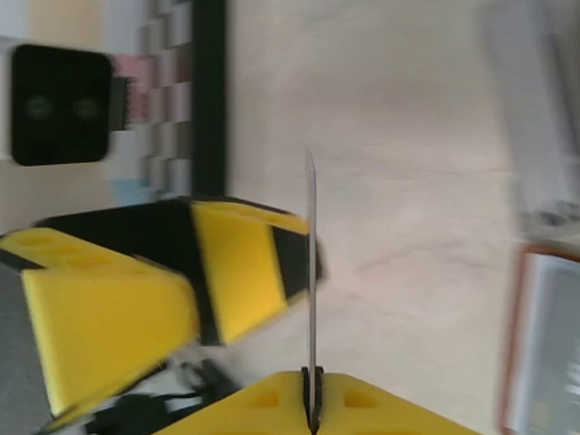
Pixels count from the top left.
Prompt: What distance separates the spot at (x=375, y=102) from the spot at (x=562, y=195)? I need it in mm. Digits only.
Response: 183

Prompt: how far away is the spot at (x=375, y=102) from the camera in this shot
I need it in mm. Digits only.
Response: 346

Prompt: Report the depth value at the spot at (x=531, y=434). I need it in mm. Digits only.
Response: 246

Prompt: Compute the norm of the vector from the spot at (x=436, y=85) to the spot at (x=551, y=134). I need it in mm. Digits only.
Response: 126

